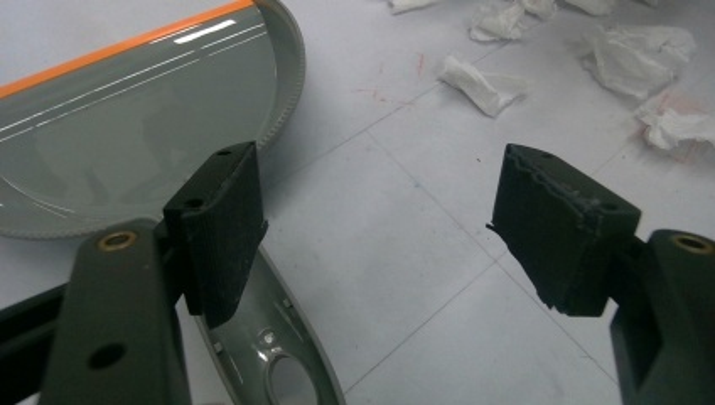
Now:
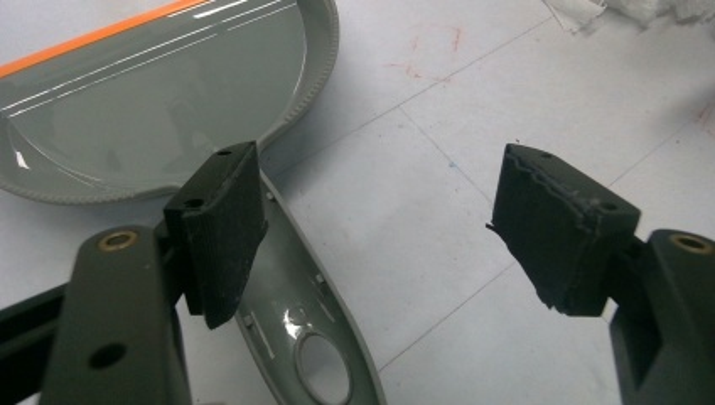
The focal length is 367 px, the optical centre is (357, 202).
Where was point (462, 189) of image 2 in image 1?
[427, 208]
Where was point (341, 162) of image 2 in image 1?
[311, 186]
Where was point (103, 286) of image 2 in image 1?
on the gripper
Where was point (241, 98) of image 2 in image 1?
[214, 126]
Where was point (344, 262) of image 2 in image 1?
[315, 283]
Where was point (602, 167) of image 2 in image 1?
hidden
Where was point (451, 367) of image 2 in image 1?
[418, 380]
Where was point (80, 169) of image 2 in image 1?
[53, 201]
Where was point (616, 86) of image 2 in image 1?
[568, 106]
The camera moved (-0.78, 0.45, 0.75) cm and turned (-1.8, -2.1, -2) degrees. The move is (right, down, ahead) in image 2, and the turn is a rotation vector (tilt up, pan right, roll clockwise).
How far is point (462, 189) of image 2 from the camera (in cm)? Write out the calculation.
Match in image 1: (427, 208)
Lens distortion: small
Corrected for the turn = (427, 208) rotated by (1.8, 2.1, 2) degrees = (441, 199)
Disparity in x = 441 - 462 = -21 px
Pixels from centre = 441 - 357 = 84 px
Depth = (focal length * move right - pixels from centre * move ahead) / disparity = (367 * (-0.78) - 84 * 0.75) / (-21) = (-286.26 - 63) / (-21) = -349.26 / (-21) = 16.6 cm
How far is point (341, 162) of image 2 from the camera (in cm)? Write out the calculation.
Match in image 1: (311, 186)
Lens distortion: small
Corrected for the turn = (311, 186) rotated by (1.8, 2.1, 2) degrees = (325, 173)
Disparity in x = 325 - 341 = -16 px
Pixels from centre = 325 - 357 = -32 px
Depth = (focal length * move right - pixels from centre * move ahead) / disparity = (367 * (-0.78) - (-32) * 0.75) / (-16) = (-286.26 - (-24)) / (-16) = -262.26 / (-16) = 16.4 cm
